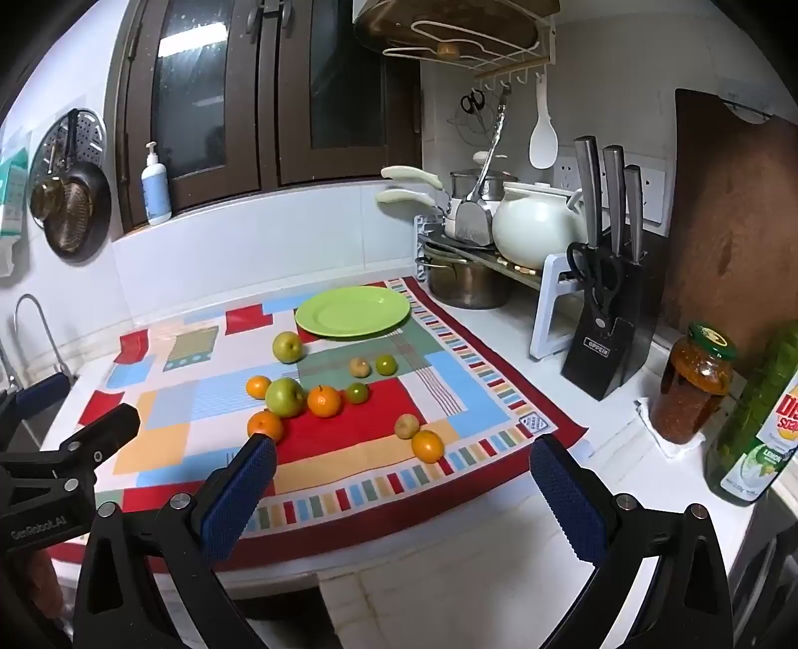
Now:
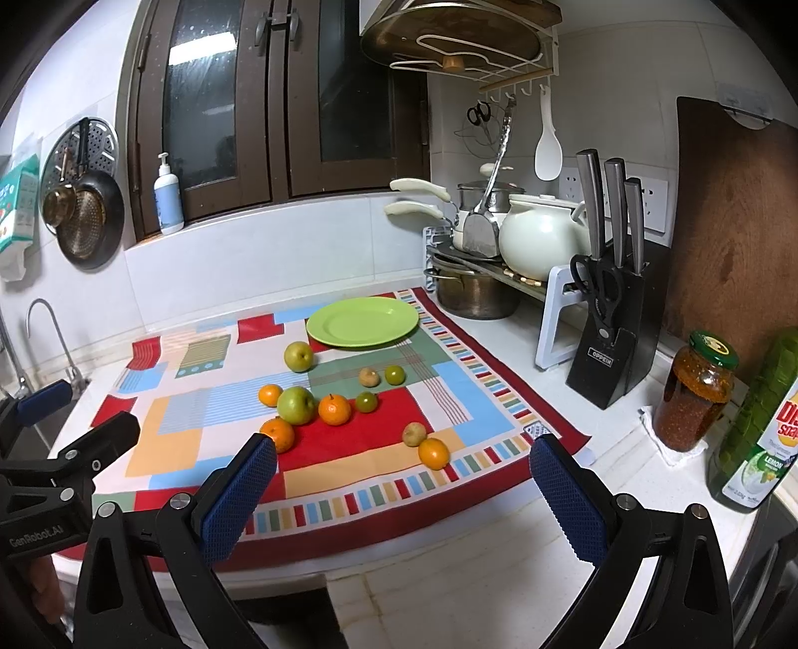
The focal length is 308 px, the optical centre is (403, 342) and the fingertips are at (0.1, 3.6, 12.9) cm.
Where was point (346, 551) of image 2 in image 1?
[339, 549]
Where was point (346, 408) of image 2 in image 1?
[336, 399]
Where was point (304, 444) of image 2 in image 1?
[294, 437]
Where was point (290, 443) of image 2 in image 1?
[279, 436]
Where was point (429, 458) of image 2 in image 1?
[422, 451]
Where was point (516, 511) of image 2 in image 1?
[514, 506]
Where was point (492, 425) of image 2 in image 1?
[486, 416]
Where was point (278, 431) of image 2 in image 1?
[266, 423]
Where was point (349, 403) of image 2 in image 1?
[339, 394]
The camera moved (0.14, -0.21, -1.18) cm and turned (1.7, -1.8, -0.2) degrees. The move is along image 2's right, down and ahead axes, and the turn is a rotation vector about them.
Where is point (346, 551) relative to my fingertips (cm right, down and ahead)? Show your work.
Match in image 1: (339, 549)
Lens distortion: too large to triangulate
Estimated depth ~ 22.3 cm
Right of the camera ~ -5.0 cm
Down from the camera ~ 18.4 cm
Offset = (right, down, depth) - fingertips = (-5.0, 18.4, 22.3) - (0.1, 3.6, 12.9) = (-5.1, 14.8, 9.4) cm
Between the fingers? no
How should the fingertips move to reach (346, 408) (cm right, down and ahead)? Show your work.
Match in image 1: (336, 399)
Lens distortion: small
Without the rotation = (336, 399) rotated by (-1.7, 1.8, 0.2) degrees = (345, 408)
Shift in x = 345 - 346 = -1 px, too small to triangulate
Estimated depth ~ 36.4 cm
Right of the camera ~ -6.9 cm
Down from the camera ~ 7.9 cm
Offset = (right, down, depth) - fingertips = (-6.9, 7.9, 36.4) - (0.1, 3.6, 12.9) = (-7.0, 4.3, 23.5) cm
Between the fingers? no
